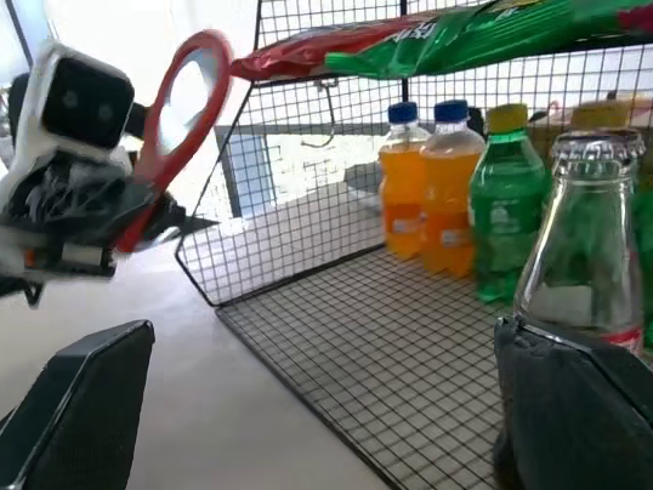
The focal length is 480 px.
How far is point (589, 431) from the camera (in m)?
0.068
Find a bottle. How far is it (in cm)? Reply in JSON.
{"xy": [452, 152], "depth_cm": 41.4}
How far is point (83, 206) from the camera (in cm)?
21.9
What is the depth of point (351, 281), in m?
0.489
